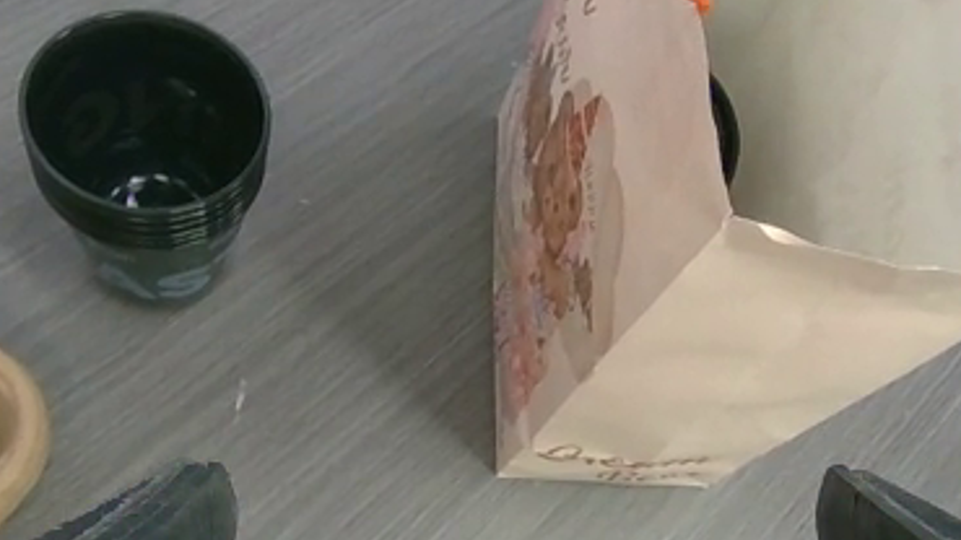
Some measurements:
Side offset from my fingertips to the paper bag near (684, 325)?
A: right by 49 mm
B: left by 49 mm
Answer:
A
how much further does the gripper need to advance to be level with the black coffee cup near (146, 112)
A: 276 mm
B: 130 mm
Answer:
A
how far till the fingertips are even with the paper bag
A: 134 mm
B: 83 mm
Answer:
A
The black coffee cup near (146, 112), relative to the gripper: left side or right side?
A: left
B: right
Answer:
A
